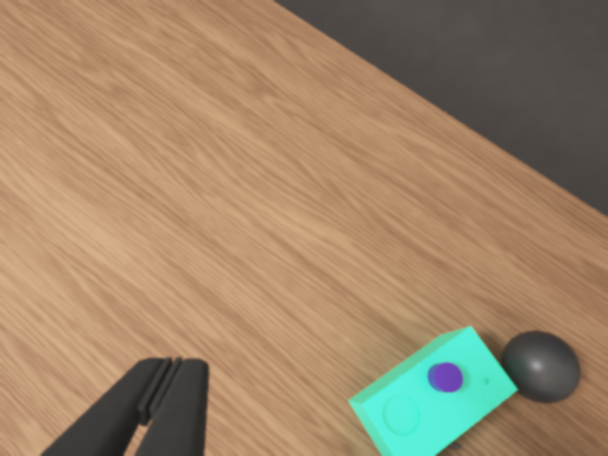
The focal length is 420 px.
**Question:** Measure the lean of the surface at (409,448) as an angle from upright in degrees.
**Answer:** Approx. 90 degrees.

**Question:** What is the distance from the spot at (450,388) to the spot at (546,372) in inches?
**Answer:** Approx. 4.1 inches.

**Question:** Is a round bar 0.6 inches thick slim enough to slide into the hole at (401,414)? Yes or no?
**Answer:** Yes.

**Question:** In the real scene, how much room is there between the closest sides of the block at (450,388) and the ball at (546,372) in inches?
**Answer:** Approx. 0.7 inches.

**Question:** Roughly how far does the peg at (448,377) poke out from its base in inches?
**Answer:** Approx. 0.7 inches.

